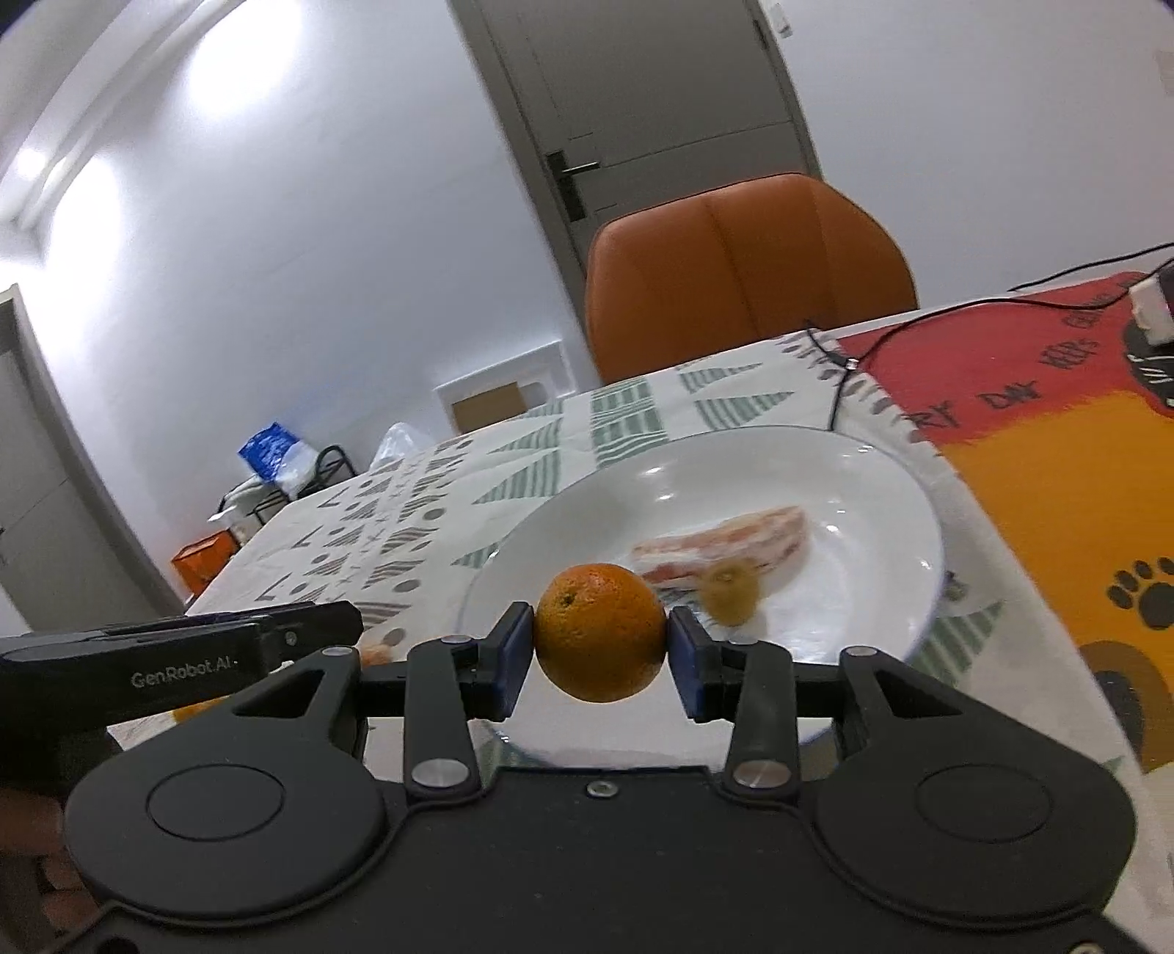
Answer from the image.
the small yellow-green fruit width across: 2.7 cm
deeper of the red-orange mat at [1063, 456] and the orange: the red-orange mat
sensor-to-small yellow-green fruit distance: 21.1 cm
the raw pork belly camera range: 23.8 cm
